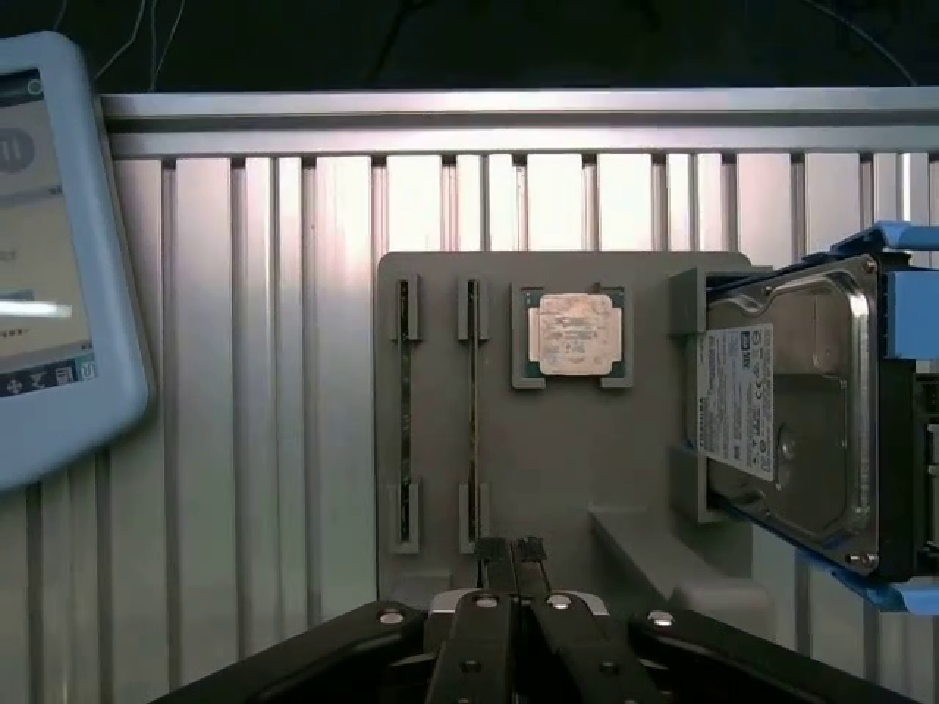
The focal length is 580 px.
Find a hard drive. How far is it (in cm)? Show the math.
Position in the image: (816, 443)
Opposite edges: (818, 261), (818, 555)
Apparent size = 555 - 261 = 294 px
Real size ~ 10.3 cm
Depth = focal length * real size / apparent size = 580 * 10.3 / 294 = 20.3 cm
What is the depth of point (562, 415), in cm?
31.7
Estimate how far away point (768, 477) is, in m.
0.226
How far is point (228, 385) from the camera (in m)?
0.324
